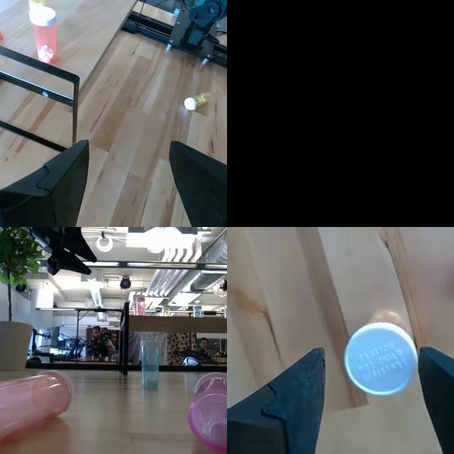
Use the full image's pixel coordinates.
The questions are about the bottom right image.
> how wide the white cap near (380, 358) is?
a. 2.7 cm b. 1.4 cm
a
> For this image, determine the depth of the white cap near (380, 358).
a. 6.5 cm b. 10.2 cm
b
